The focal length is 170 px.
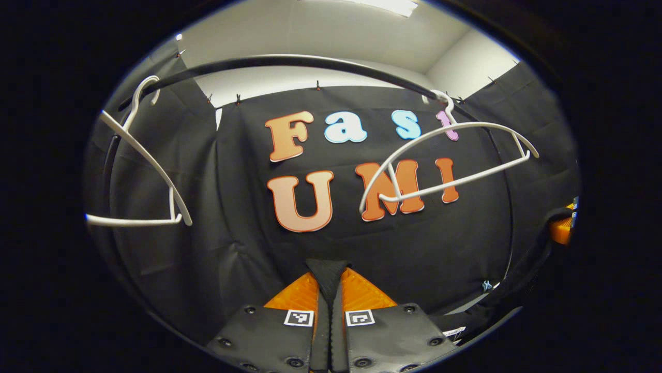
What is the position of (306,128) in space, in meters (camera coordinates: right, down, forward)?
(-0.116, -0.341, 0.764)

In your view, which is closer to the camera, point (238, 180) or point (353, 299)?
point (353, 299)

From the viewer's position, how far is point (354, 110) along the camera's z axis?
0.797 metres

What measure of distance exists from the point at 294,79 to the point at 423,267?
1.730 metres

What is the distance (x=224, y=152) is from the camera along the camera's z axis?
75.5 cm

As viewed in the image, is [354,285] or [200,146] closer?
[354,285]

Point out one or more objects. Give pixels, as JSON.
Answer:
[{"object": "rail", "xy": [289, 62]}]

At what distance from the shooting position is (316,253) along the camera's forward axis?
0.704m

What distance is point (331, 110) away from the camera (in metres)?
0.794

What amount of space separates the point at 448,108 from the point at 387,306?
0.326 metres

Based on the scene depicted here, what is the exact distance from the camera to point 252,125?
2.519 feet

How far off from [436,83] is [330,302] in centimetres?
257.9

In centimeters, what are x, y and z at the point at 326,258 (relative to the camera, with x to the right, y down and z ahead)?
(-2.0, 35.9, 69.8)

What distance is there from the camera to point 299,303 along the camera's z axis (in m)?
0.077

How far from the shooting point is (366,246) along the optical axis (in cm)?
68.9

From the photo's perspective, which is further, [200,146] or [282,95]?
[282,95]

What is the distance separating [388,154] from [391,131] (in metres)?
0.162

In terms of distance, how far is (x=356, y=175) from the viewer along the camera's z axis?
731 mm
